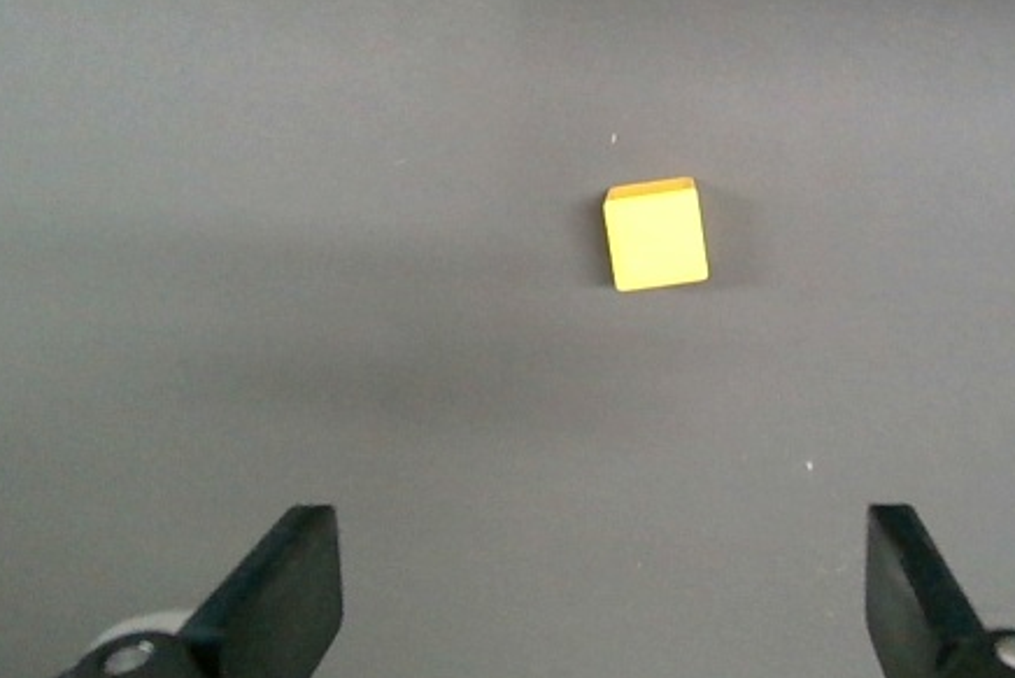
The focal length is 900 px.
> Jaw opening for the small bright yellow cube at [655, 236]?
5.2 cm
